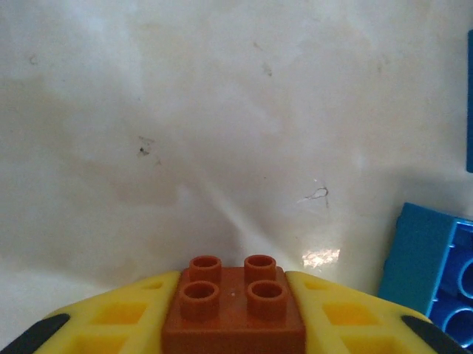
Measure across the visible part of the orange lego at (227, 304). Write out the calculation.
Real size ≈ 3.2 cm
Edge pixels: (171, 304), (295, 304)
Apparent size = 295 − 171 = 124 px
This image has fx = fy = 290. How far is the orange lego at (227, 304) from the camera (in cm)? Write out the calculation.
Distance = focal length × real size / apparent size = 290 × 3.2 / 124 = 7.5 cm
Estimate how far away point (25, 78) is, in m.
0.079
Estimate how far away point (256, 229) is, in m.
0.094
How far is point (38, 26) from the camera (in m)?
0.078
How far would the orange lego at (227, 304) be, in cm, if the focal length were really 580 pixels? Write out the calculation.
Distance = focal length × real size / apparent size = 580 × 3.2 / 124 = 15.0 cm
